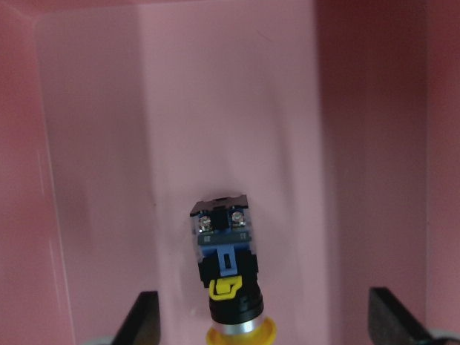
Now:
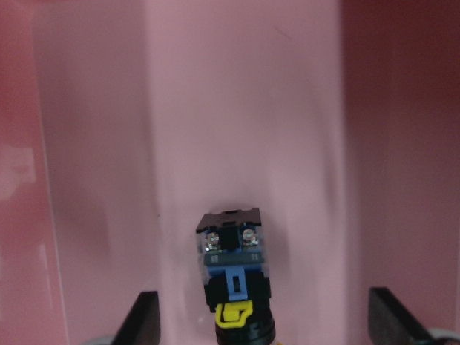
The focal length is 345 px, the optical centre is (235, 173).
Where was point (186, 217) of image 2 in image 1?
[180, 205]
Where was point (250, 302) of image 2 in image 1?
[239, 277]
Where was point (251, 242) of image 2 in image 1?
[240, 223]
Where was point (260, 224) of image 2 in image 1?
[247, 207]
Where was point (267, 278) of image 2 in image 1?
[254, 255]
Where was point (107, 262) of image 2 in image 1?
[109, 248]
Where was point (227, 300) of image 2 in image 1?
[219, 276]
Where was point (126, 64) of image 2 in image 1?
[122, 67]
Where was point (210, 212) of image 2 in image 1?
[202, 200]
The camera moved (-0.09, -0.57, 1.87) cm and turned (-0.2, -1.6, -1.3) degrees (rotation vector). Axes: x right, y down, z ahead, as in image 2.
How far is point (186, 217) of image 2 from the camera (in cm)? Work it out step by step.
Same point in image 1: (180, 205)
Lens distortion: small
With the camera's turn undone = (180, 205) rotated by (0.2, 1.6, 1.3) degrees = (189, 203)
Disparity in y = 203 − 217 = -14 px
Pixels from centre = 203 − 173 = 30 px
Depth = (focal length × move down − pixels from centre × move ahead) ÷ disparity = (345 × (-0.57) − 30 × 1.87) ÷ (-14) = (-196.65 − 56.1) ÷ (-14) = -252.75 ÷ (-14) = 18.1 cm
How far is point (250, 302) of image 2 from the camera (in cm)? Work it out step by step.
Same point in image 1: (239, 277)
Lens distortion: small
With the camera's turn undone = (239, 277) rotated by (0.2, 1.6, 1.3) degrees = (246, 276)
Disparity in y = 276 − 302 = -26 px
Pixels from centre = 276 − 173 = 103 px
Depth = (focal length × move down − pixels from centre × move ahead) ÷ disparity = (345 × (-0.57) − 103 × 1.87) ÷ (-26) = (-196.65 − 192.61) ÷ (-26) = -389.26 ÷ (-26) = 15.0 cm
